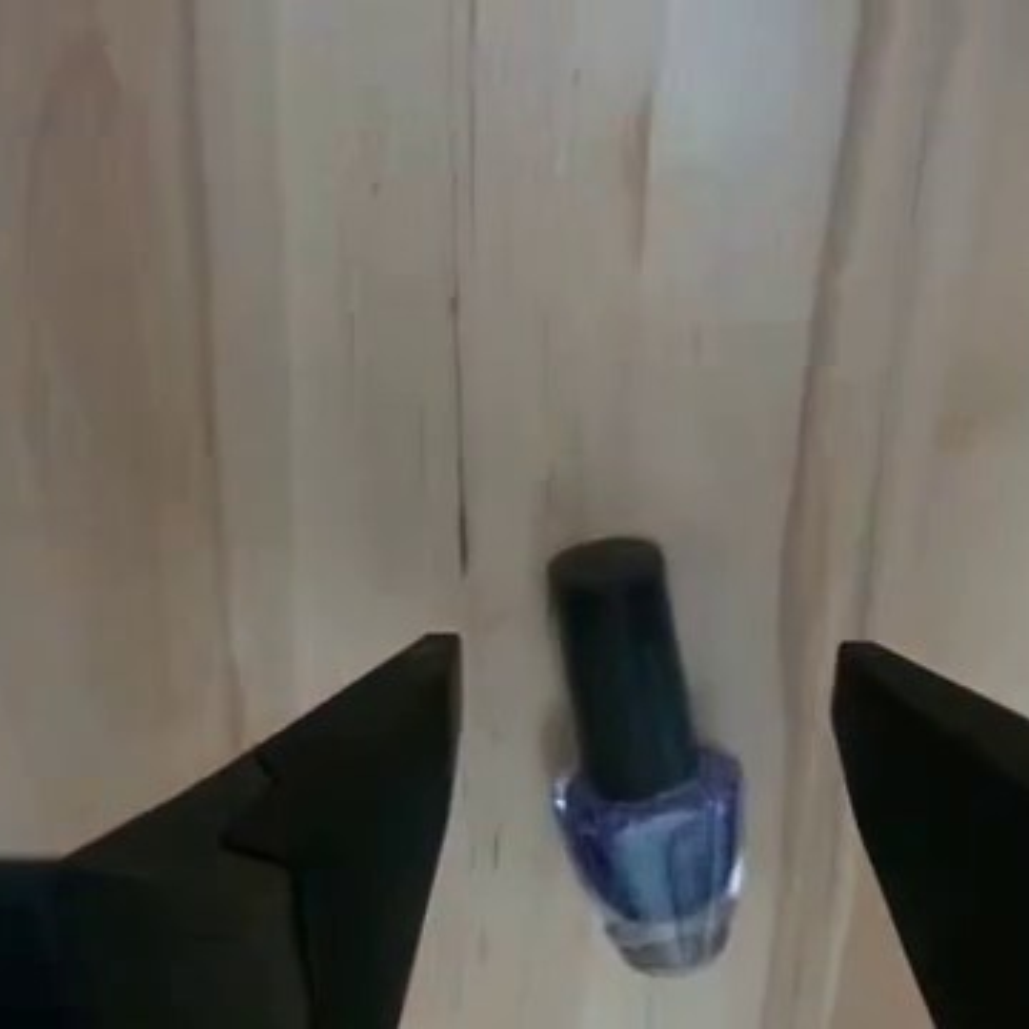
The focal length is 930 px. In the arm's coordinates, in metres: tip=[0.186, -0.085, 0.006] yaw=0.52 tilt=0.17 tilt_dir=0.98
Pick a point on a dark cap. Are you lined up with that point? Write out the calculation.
Dark cap: at (644, 770)
Spot straight below the gripper: (626, 635)
Offset right in the image: about 0.002 m
Offset up in the image: about -0.018 m
Image right, in the arm's axes = (cos(yaw), sin(yaw)) = (cos(0.52), sin(0.52)) = (0.868, 0.497)
Image up, in the arm's axes = (-sin(yaw), cos(yaw)) = (-0.497, 0.868)
Move = offset right * image right + offset up * image up = 0.002 * (0.868, 0.497) + (-0.018) * (-0.497, 0.868) = (0.011, -0.015) m
Goal = tip + move = (0.186, -0.085) + (0.011, -0.015) = (0.197, -0.100) m
Length of the move = sqrt(0.011^2 + (-0.015)^2) = 0.019 m
Lined up (within 0.02 m)? 0.019 < 0.02, so yes
